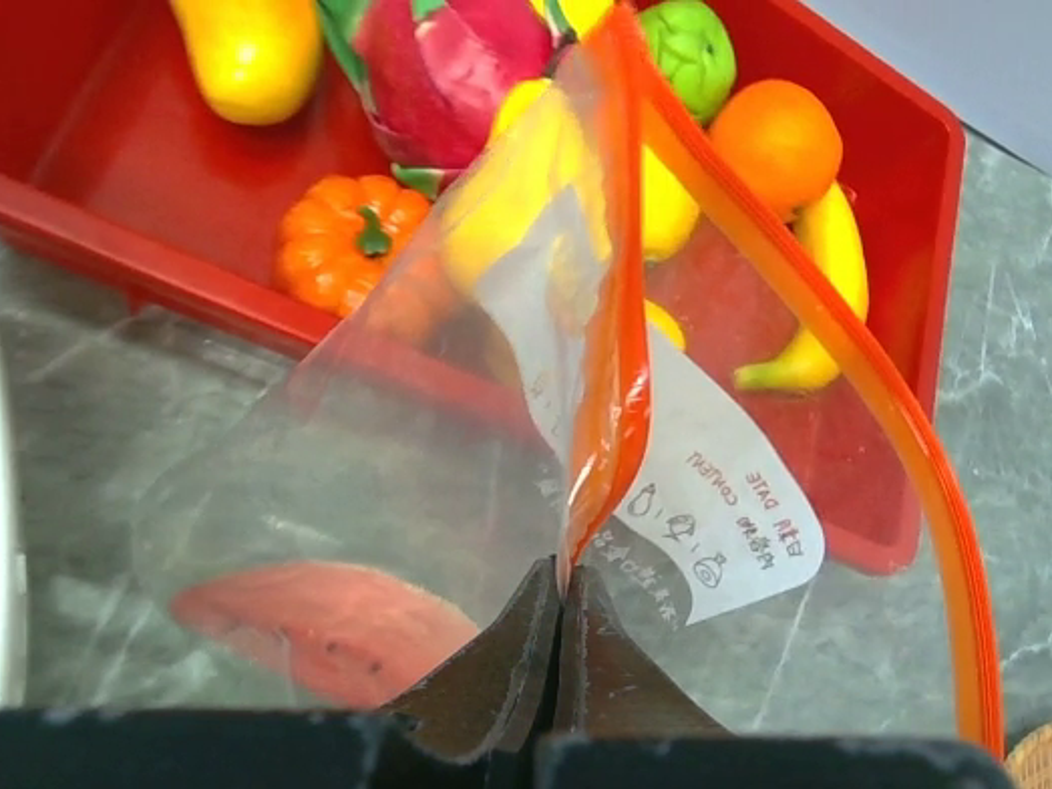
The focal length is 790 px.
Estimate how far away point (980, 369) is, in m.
0.555
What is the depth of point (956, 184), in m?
0.467
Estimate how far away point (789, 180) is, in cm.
41.7
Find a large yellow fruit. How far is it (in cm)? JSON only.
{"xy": [254, 51], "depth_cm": 32.3}
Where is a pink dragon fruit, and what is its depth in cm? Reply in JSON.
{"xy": [433, 65], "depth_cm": 31.5}
